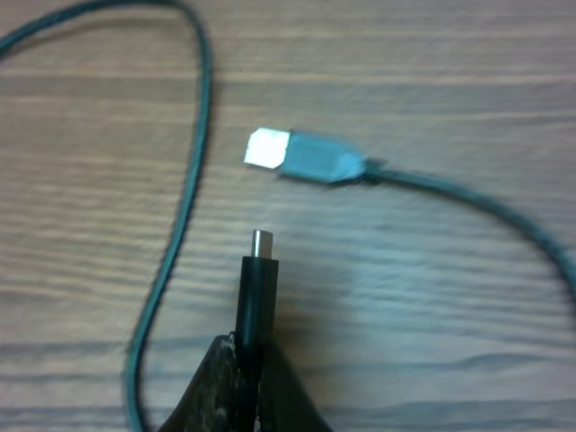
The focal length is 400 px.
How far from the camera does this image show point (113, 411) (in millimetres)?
128

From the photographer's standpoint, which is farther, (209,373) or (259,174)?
(259,174)

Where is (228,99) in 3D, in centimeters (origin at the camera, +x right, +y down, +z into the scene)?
(-2.4, -4.7, 15.9)

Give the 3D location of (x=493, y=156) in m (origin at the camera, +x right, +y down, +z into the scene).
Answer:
(0.074, -0.022, 0.149)

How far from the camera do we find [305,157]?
0.147m

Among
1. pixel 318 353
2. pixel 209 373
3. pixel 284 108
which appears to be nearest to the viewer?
pixel 209 373

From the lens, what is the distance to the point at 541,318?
13.4 cm

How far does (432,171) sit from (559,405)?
3.26 inches

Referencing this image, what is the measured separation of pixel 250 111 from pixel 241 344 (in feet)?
0.323

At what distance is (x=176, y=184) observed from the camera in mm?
149

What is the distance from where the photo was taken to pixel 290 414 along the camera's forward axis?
0.060m

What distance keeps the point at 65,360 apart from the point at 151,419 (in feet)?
0.121

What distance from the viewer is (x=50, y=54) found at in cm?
16.8

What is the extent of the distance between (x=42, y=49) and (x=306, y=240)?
5.74 inches

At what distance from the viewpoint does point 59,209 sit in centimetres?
14.8

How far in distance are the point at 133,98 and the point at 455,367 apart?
155 millimetres

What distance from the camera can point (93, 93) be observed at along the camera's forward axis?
16.1cm

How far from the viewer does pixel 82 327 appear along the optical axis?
136mm

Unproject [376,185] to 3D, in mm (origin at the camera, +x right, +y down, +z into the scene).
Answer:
(32, -11, 147)

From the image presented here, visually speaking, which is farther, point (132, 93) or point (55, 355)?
point (132, 93)

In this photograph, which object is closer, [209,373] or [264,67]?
[209,373]

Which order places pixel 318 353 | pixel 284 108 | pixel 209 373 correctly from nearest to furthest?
pixel 209 373
pixel 318 353
pixel 284 108

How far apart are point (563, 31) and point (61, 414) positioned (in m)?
0.233
